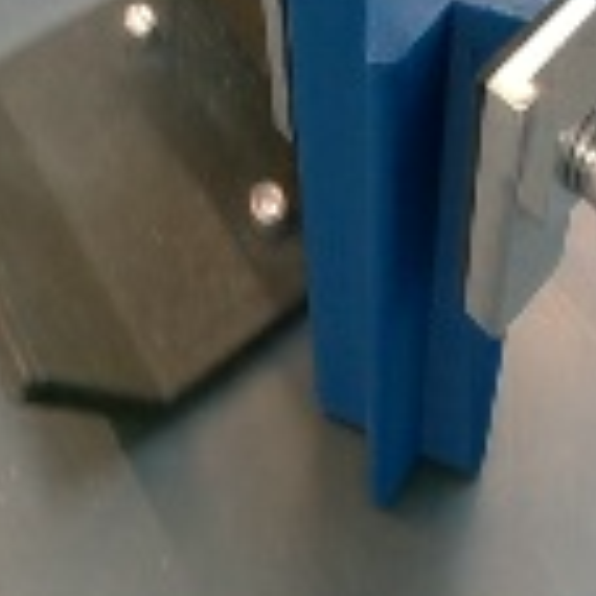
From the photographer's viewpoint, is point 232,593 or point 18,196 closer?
point 232,593

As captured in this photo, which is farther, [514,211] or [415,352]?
[415,352]

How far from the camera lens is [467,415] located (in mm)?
179

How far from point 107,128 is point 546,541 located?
0.155 m

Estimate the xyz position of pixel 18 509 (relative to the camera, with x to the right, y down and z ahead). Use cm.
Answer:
(-6.7, 3.8, 20.1)

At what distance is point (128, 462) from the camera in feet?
0.673

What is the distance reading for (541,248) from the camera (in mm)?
124

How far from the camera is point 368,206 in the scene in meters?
0.136

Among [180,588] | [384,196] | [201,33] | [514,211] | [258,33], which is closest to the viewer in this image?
[514,211]

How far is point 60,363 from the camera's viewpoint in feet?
0.601

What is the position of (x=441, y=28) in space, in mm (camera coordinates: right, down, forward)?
(22, -31, 124)

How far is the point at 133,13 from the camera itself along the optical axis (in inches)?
10.53

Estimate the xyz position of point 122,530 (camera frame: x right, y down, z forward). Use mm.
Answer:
(-41, 42, 196)

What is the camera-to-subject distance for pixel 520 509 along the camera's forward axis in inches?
7.46

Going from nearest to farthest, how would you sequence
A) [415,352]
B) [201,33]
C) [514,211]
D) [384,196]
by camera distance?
[514,211] < [384,196] < [415,352] < [201,33]

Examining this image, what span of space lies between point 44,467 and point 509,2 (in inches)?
5.59

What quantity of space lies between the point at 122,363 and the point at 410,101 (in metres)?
0.103

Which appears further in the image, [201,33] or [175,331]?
[201,33]

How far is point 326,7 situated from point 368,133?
0.018 m

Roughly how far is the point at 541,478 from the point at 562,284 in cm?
4.7

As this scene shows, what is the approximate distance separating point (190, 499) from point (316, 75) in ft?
0.304

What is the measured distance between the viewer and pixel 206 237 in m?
0.228

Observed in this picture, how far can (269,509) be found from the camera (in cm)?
19.6
